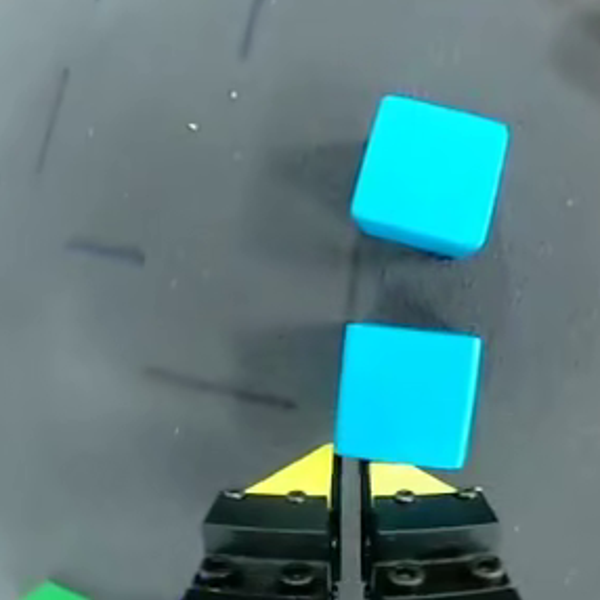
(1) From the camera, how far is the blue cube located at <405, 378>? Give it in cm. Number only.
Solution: 9.3
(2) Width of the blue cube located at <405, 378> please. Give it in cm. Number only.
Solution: 2.9
